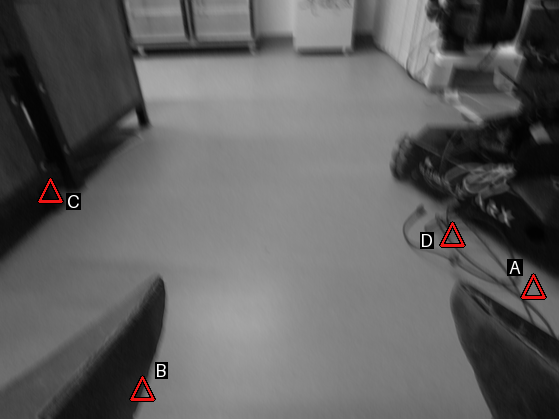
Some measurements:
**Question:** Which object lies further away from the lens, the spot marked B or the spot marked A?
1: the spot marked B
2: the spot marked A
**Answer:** 2

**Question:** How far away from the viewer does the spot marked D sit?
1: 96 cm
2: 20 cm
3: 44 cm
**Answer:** 1

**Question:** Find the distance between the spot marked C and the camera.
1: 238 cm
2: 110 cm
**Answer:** 2

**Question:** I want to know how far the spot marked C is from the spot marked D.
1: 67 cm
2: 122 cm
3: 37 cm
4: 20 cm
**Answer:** 2

